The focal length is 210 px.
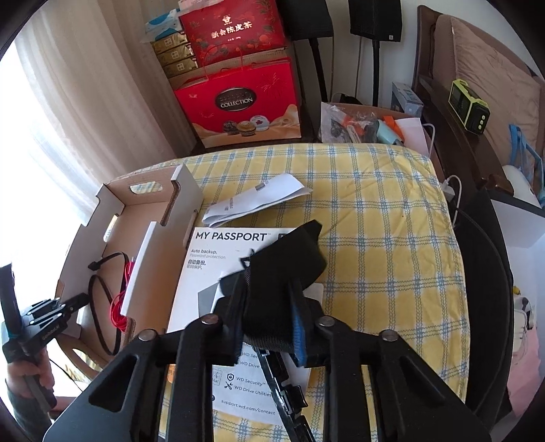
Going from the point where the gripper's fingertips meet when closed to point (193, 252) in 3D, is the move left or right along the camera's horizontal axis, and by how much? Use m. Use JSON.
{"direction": "left", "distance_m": 0.066}

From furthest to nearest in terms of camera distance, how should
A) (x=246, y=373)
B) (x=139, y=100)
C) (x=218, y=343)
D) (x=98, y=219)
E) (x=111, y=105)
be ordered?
1. (x=139, y=100)
2. (x=111, y=105)
3. (x=98, y=219)
4. (x=246, y=373)
5. (x=218, y=343)

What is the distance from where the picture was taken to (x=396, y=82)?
0.62 m

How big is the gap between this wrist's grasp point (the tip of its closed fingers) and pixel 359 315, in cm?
9.2

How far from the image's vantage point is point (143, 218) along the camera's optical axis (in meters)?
0.27

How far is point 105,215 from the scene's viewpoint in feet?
0.86

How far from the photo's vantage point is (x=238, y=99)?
488 mm

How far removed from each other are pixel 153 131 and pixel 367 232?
0.56 metres

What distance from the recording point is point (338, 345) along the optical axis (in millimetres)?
62

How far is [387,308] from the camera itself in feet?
0.50

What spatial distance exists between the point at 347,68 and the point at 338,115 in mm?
386

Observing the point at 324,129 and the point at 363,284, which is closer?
the point at 363,284

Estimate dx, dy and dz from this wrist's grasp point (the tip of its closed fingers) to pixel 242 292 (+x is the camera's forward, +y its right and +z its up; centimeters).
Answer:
(-2.4, -1.4, 0.1)

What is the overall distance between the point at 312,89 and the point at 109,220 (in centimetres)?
84.7

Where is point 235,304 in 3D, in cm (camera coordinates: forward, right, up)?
(9.3, -1.5, -3.7)

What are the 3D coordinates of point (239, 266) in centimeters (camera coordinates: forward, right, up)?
(16.0, -2.1, -3.2)

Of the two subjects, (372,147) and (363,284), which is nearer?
(363,284)

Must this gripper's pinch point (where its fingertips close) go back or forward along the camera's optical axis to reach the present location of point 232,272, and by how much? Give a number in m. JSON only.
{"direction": "forward", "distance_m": 0.029}

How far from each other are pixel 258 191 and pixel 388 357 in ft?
0.69

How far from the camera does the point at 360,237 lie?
0.639ft

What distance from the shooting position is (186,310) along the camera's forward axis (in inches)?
5.81

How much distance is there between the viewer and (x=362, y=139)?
496 mm

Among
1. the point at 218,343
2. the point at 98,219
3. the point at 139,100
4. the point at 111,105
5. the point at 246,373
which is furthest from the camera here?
the point at 139,100

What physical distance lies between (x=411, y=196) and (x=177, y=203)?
0.27 m

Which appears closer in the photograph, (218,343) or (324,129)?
(218,343)

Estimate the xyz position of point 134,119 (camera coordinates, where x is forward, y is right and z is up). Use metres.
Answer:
(0.410, -0.343, 0.275)

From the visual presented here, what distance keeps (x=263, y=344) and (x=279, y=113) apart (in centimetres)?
56.7
